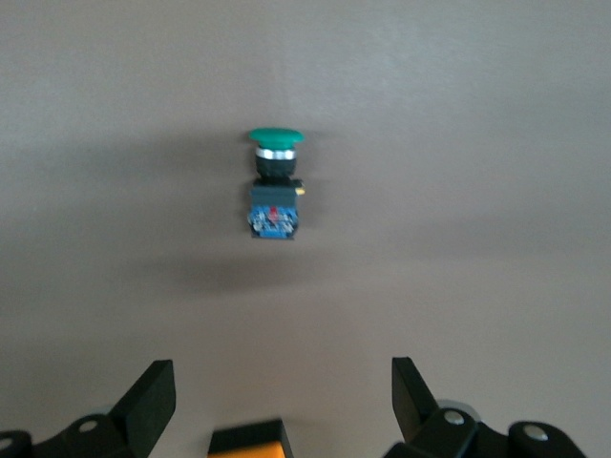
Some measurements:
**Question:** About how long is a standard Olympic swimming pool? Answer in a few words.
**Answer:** 50 metres

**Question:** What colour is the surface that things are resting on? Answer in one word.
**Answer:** Grey

**Question:** The gripper tips — how far from the button seen at [274, 186]?
**Answer:** 13.4 cm

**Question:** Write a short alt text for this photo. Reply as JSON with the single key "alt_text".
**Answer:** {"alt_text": "A green push button with a blue base lies on a plain surface, with black gripper fingers at the bottom edge."}

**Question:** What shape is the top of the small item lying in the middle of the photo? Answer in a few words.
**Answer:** Wide and mushroom-like

